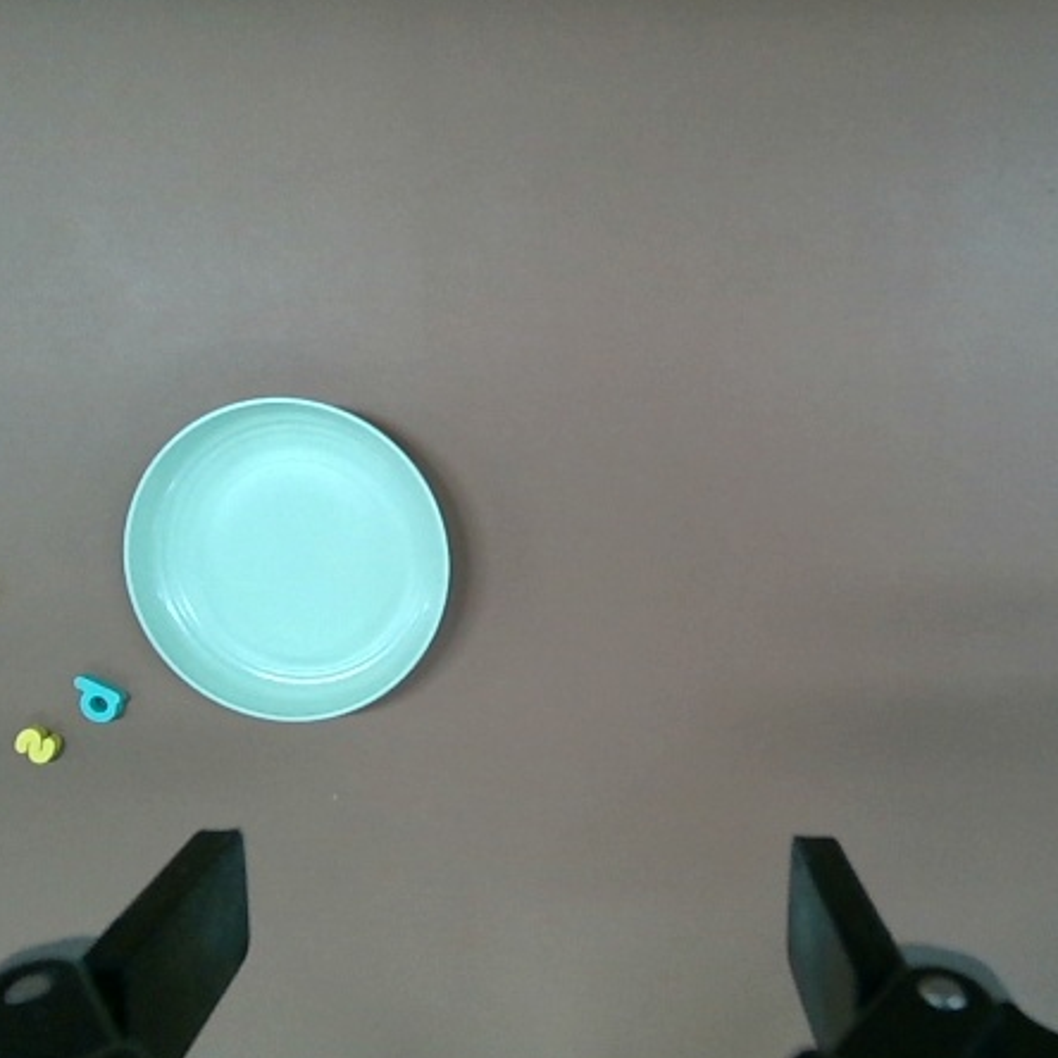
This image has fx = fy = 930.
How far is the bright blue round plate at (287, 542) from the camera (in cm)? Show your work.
Real span ~ 19.8 cm
Edges: (125, 559), (449, 559)
Span in the image = 449 - 125 = 324 px
Depth = focal length * real span / span in the image = 930 * 19.8 / 324 = 56.8 cm
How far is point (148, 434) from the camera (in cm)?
57.1
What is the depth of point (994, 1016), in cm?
10.1
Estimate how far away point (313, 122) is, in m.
0.542
